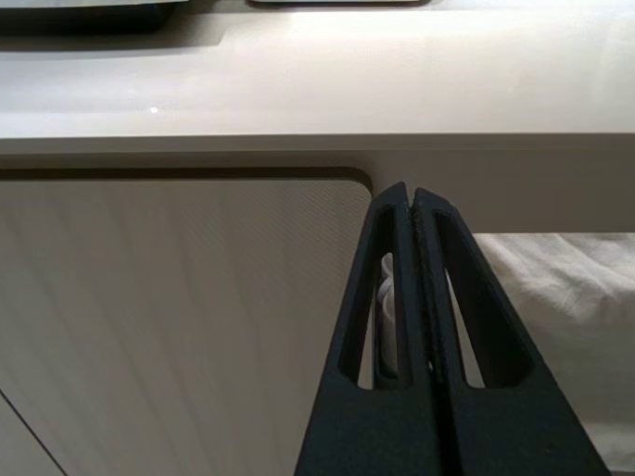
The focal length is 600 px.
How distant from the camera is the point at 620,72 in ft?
1.54

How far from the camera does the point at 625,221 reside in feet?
1.53

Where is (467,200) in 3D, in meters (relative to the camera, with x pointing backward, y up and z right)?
(-0.461, 0.029, 0.117)

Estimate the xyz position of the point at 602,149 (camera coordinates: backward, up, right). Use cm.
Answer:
(-41.9, 6.4, 20.4)

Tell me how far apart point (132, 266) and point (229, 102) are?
0.17 metres

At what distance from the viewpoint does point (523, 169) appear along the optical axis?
17.18 inches

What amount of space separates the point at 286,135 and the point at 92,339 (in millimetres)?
314

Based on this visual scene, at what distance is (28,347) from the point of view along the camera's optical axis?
61.9 centimetres

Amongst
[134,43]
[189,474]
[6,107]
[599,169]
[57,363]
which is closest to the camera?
[599,169]

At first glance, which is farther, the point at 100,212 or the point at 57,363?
the point at 57,363

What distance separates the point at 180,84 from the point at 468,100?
0.746ft

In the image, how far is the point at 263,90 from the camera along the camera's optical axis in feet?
1.56

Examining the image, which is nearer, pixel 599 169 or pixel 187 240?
pixel 599 169

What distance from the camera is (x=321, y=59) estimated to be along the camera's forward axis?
1.667 feet

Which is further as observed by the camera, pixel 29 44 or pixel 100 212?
pixel 29 44

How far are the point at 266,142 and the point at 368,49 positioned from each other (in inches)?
5.96

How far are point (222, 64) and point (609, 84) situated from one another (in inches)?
12.36

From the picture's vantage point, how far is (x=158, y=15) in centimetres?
55.9

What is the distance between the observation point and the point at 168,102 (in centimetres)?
46.7

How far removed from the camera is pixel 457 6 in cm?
57.7

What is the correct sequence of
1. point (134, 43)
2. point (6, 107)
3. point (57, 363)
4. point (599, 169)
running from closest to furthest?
point (599, 169) < point (6, 107) < point (134, 43) < point (57, 363)

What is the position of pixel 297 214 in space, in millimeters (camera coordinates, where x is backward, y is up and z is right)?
(-473, 19, -15)

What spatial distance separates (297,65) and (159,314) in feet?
0.85
